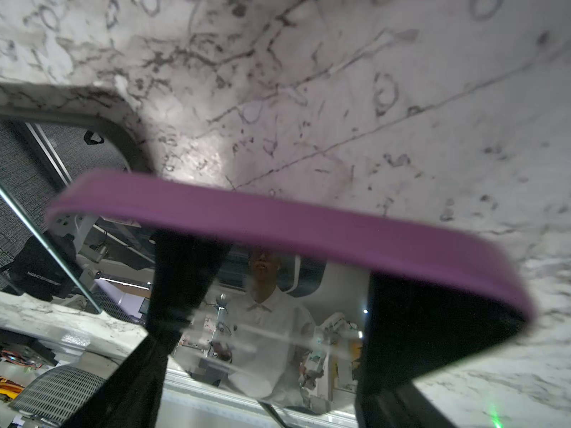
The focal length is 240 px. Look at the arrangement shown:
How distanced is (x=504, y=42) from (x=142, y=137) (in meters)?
0.100

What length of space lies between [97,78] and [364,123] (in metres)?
0.083

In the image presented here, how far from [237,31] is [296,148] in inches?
1.32

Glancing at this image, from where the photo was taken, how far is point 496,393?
161 millimetres

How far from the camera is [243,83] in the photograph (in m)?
0.065

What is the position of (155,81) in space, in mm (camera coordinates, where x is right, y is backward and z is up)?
(-39, -66, 37)

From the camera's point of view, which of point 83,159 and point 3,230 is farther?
point 3,230

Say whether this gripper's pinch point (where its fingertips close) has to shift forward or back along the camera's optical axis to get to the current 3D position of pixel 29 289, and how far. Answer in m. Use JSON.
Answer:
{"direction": "forward", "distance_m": 0.059}

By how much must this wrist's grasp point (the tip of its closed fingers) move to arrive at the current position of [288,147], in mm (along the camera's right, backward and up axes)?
(14, 19, 67)

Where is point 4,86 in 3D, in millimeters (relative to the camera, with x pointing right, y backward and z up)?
(-100, -71, 42)

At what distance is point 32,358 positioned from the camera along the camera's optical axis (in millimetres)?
287

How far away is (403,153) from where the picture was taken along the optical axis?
0.074 m

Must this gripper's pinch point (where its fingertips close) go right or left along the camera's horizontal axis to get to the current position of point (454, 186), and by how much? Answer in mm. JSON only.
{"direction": "right", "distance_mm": 64}

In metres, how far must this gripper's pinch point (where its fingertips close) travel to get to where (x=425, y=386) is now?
0.138

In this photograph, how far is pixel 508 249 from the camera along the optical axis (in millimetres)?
92

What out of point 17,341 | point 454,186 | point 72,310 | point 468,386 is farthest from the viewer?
point 17,341

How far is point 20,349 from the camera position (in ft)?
0.896

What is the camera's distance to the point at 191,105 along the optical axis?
70 mm

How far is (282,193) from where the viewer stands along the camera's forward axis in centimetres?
8.8

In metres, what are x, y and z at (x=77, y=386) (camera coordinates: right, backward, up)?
(-0.207, -0.219, -0.161)

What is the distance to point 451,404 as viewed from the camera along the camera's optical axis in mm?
183

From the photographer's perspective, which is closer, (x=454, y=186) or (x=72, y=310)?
(x=454, y=186)

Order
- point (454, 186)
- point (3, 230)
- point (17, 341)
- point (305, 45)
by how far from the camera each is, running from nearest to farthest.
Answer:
point (305, 45), point (454, 186), point (3, 230), point (17, 341)

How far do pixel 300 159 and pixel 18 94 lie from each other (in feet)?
0.337

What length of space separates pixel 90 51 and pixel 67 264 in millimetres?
117

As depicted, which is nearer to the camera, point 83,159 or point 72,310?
point 83,159

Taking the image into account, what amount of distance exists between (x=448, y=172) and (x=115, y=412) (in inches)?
4.29
